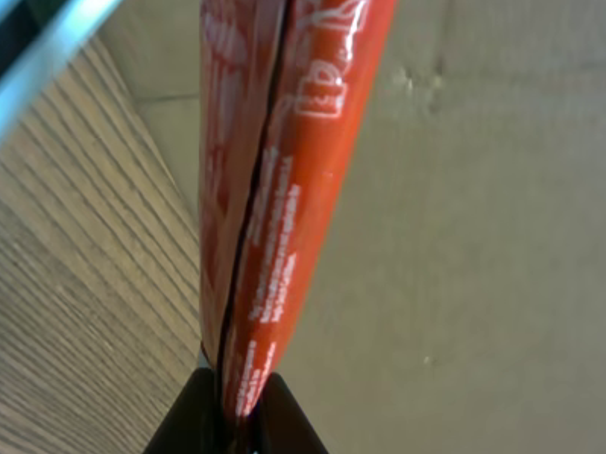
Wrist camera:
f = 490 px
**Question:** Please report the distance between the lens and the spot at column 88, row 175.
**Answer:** 180 millimeters

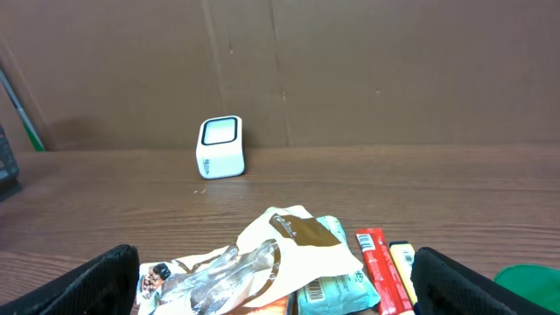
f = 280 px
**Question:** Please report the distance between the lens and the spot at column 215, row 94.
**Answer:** 659 millimeters

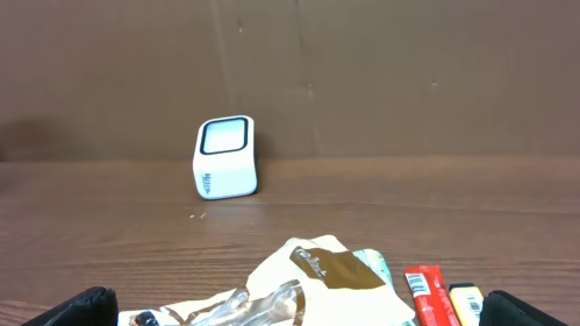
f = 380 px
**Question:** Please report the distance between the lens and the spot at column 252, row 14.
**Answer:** 594 millimeters

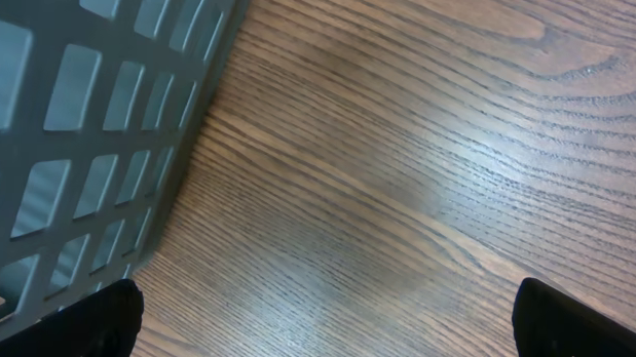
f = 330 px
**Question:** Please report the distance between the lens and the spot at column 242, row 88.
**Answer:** 216 millimeters

